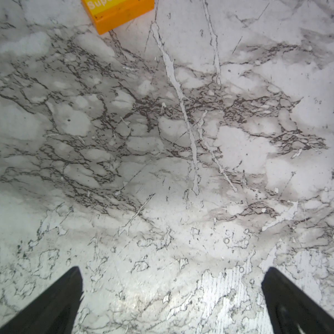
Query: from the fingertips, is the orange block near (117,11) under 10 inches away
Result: yes
